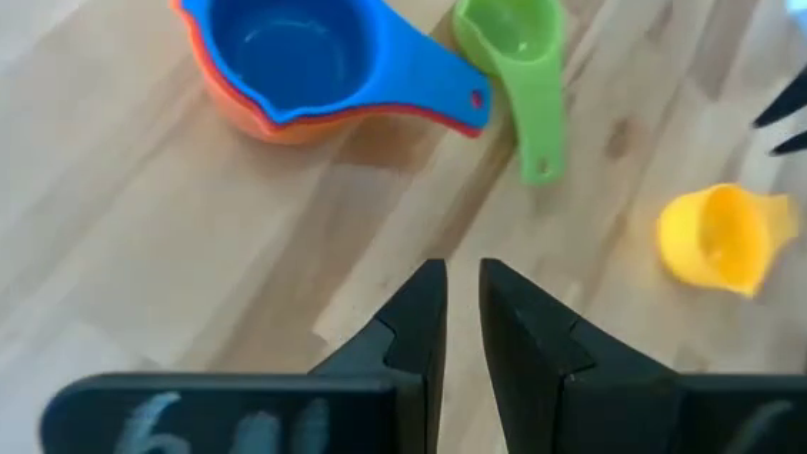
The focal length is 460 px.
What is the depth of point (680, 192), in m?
0.354
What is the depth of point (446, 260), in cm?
27.0
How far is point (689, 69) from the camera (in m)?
0.380
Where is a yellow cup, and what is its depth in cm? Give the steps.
Pixel: (727, 226)
Edge pixels: (658, 220), (779, 249)
Apparent span = sqrt((779 - 658)^2 + (249 - 220)^2) = 124 px
Physical span: about 8.7 cm
Distance = focal length * physical span / apparent span = 460 * 8.7 / 124 = 32.3 cm
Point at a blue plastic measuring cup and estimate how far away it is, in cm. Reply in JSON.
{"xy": [314, 49], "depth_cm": 23.8}
